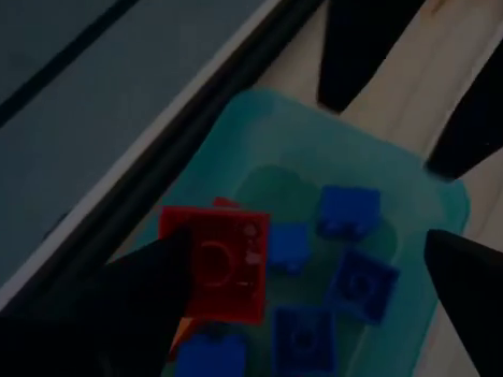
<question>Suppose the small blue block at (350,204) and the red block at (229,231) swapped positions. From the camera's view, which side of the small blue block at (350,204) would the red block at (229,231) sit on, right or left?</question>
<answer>right</answer>
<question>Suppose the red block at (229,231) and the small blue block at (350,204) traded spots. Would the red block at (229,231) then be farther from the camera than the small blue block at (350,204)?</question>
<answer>yes</answer>
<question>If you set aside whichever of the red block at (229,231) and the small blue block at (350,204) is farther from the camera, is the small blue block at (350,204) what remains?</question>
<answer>no</answer>
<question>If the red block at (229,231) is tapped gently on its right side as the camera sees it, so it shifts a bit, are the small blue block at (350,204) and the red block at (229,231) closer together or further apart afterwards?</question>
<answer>further apart</answer>
